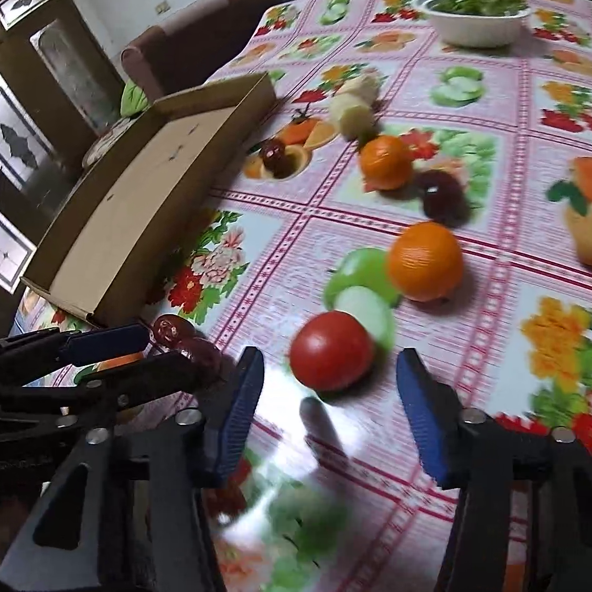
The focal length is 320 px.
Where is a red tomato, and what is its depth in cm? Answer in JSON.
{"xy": [331, 350], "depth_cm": 12.2}
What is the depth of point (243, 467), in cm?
12.5
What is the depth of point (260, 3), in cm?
129.3
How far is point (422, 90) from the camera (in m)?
0.26
